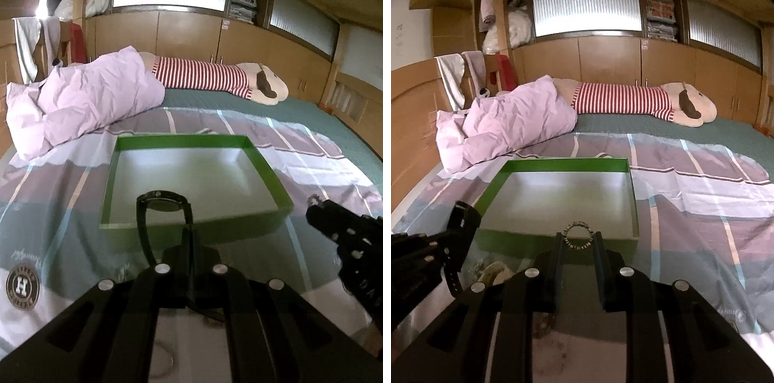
So how far away from us is the long striped plush toy @ <219, 77> in this picture?
=> 79.8 cm
Give the depth of the black watch @ <164, 203> relative to the camera.
=> 13.4 cm
Tell me the distance between the black watch @ <164, 203> and the open green box @ <266, 174>.
=> 24.4 cm
If I'm looking through this camera, how far away is the crumpled pink duvet @ <83, 97>?
=> 39.2 cm
